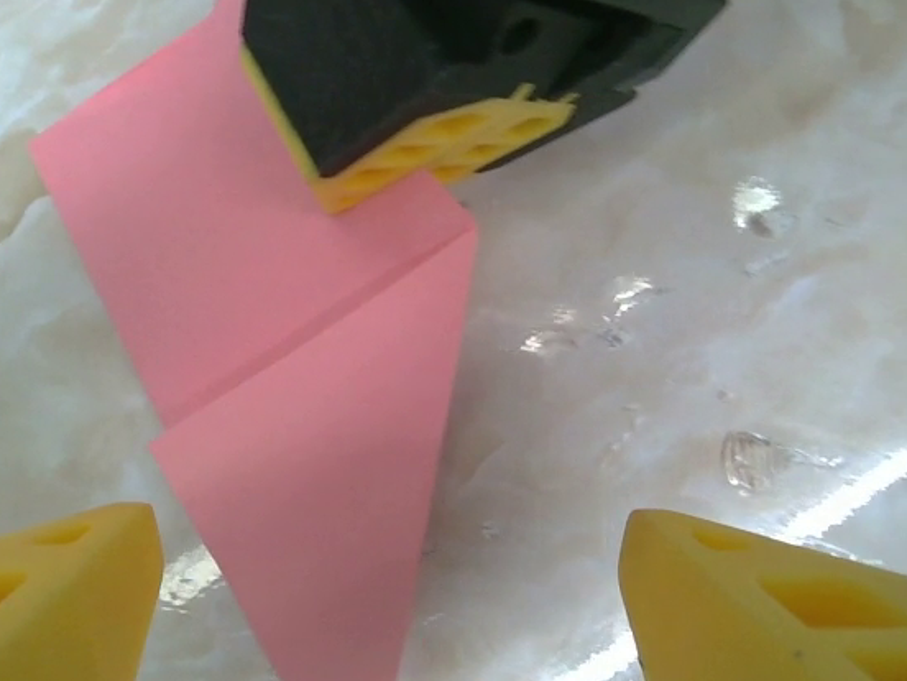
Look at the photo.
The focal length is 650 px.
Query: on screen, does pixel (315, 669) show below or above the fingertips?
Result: below
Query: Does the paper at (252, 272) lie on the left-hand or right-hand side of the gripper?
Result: left
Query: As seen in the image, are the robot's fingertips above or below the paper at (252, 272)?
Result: below
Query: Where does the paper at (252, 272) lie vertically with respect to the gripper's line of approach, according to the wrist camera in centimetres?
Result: up 0.7
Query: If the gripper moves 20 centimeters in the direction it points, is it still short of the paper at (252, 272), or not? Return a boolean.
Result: false
